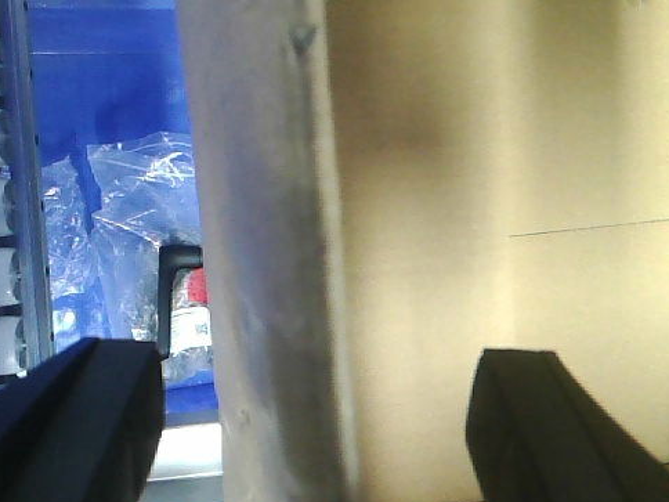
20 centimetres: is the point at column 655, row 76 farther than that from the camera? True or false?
True.
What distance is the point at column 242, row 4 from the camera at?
8.4 centimetres.
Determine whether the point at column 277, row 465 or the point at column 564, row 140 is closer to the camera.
The point at column 277, row 465.
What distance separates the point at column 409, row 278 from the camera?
32.1 centimetres.
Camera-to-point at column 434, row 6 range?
31.3 centimetres.
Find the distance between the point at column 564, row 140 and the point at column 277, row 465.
28.6 centimetres.
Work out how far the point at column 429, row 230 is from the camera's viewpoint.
32.2 centimetres.
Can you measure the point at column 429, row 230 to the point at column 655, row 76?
14.0 centimetres.
